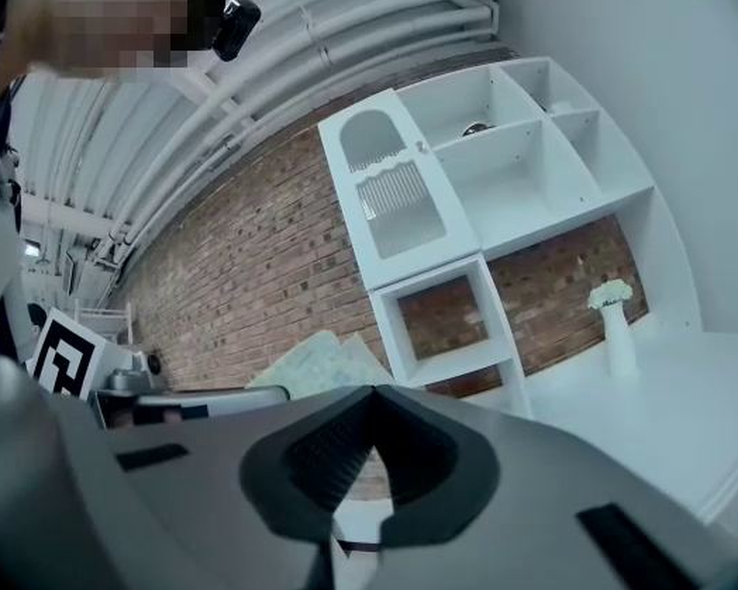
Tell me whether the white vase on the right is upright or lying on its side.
Upright
Is distance camera to point (x=444, y=335) smaller than 100 centimetres? Answer yes or no.
yes
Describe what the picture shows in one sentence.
A tilted wide-angle view over a gripper with black fingers shows a white shelving unit with a patterned-pane door and a vase of pale flowers against a brick wall, with white pipes along the ceiling.
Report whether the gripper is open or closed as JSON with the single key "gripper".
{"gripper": "closed"}
Point (x=348, y=99) — depth? A rough figure will do. Spell it out.
one hundred one centimetres
does the camera sit more than 20 centimetres from the spot at (x=309, y=363)
Answer yes or no.
no
Distance, the spot at (x=309, y=363) to point (x=238, y=282)? A rough figure will do. Spell it out.
one hundred eighteen centimetres
